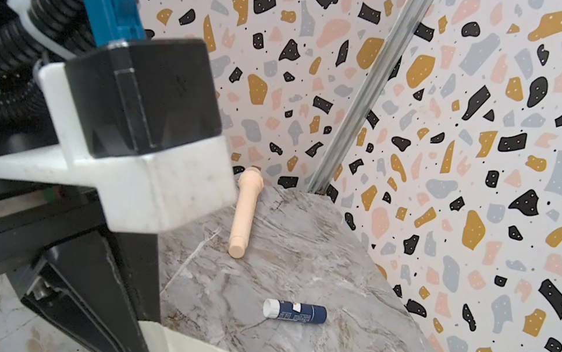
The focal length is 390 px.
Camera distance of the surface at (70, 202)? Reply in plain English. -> It's roughly 155 mm from the lens.
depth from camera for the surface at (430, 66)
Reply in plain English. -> I'd estimate 808 mm.
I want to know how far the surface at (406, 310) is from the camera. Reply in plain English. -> The depth is 746 mm.
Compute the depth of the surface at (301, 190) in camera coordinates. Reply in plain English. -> Looks like 1000 mm.
